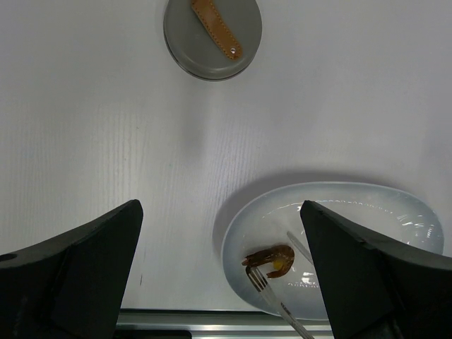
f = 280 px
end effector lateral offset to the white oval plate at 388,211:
0.229m to the right
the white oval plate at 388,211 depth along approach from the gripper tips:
0.127m
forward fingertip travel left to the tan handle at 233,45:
0.213m
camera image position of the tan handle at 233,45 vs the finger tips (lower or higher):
higher
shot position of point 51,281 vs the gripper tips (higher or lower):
lower
